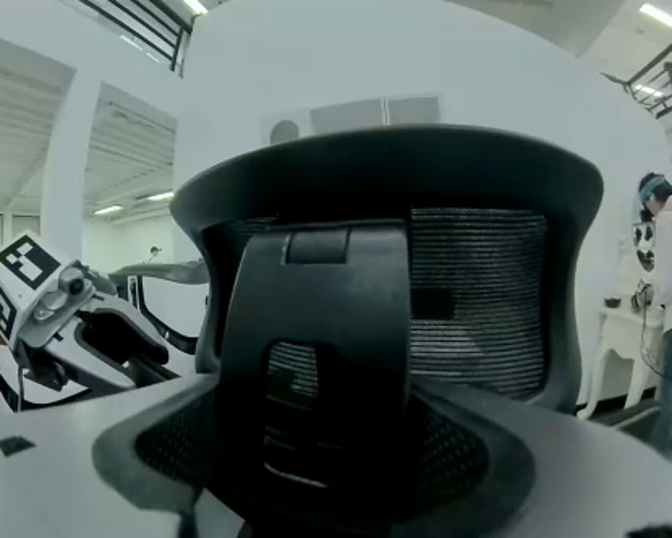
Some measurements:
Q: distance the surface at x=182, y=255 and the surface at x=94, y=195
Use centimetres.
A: Roughly 450.5 cm
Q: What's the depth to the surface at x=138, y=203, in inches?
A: Roughly 166.8 in
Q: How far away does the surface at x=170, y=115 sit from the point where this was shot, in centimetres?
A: Roughly 164.0 cm
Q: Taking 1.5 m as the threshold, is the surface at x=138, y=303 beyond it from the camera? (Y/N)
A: N
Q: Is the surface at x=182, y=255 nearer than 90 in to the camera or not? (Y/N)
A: Y
